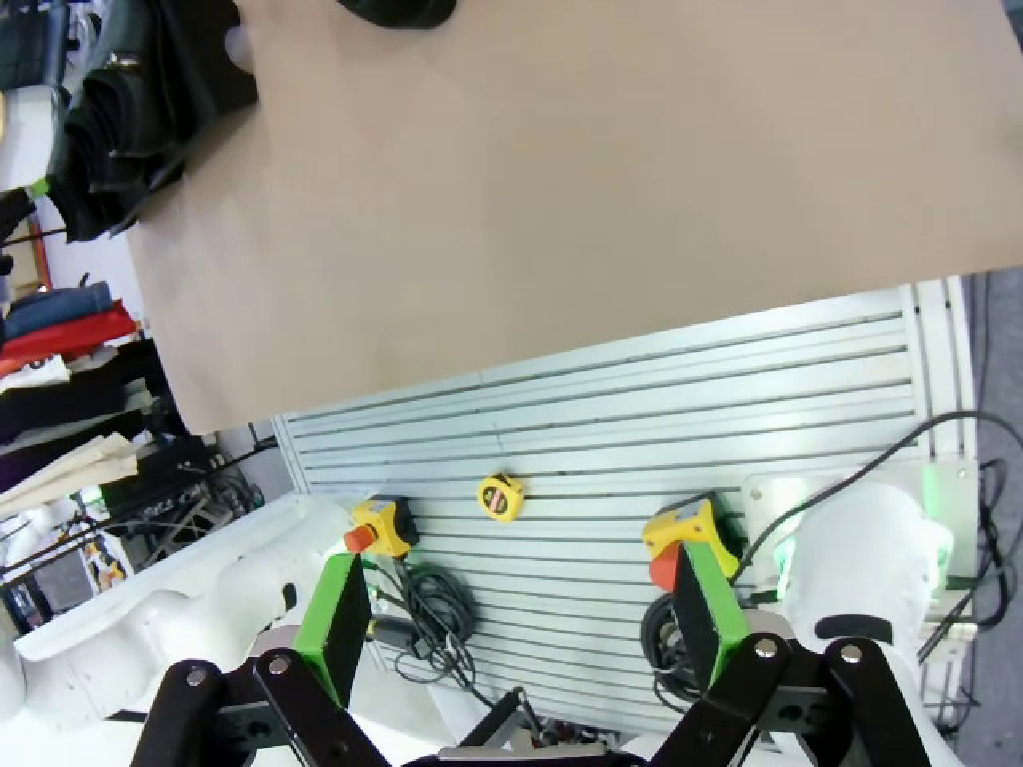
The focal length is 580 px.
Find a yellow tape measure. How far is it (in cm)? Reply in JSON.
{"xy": [502, 494], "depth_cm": 71.8}
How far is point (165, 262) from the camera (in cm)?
80.9
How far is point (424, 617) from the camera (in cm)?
90.3
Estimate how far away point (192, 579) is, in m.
1.706
